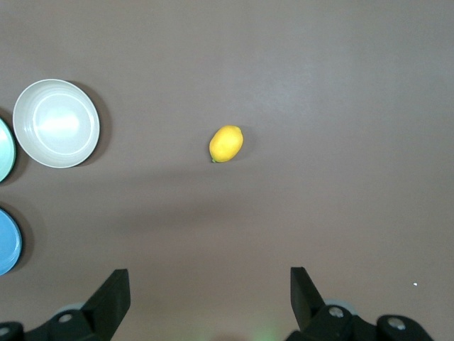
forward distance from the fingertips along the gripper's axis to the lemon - 42.3 centimetres
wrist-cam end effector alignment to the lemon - 0.9 centimetres right, 6.9 centimetres up
